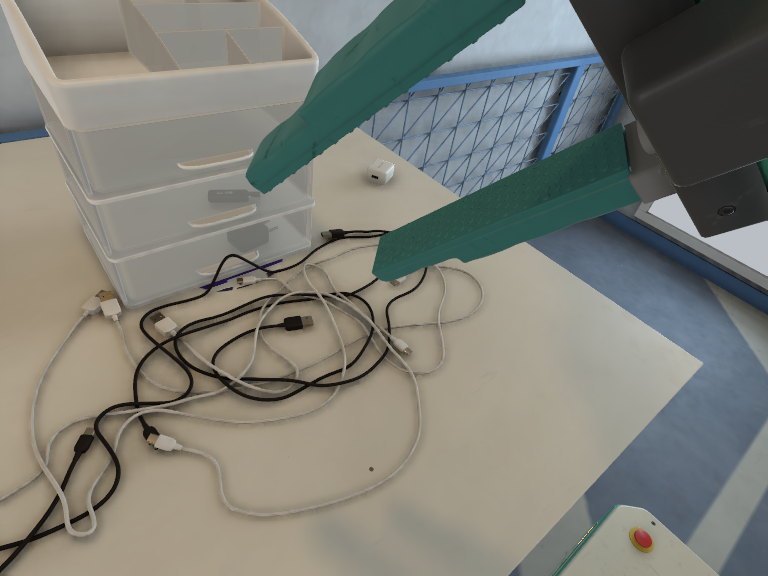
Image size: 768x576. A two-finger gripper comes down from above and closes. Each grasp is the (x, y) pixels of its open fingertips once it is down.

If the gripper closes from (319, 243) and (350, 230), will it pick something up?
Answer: No

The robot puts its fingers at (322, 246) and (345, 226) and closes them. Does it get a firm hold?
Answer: No

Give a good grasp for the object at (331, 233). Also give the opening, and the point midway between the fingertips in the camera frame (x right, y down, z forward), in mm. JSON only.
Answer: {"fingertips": [[321, 229], [344, 245]], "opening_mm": 45, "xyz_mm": [-71, -70, 637]}

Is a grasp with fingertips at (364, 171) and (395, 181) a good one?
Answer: Yes

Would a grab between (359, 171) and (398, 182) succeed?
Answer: Yes

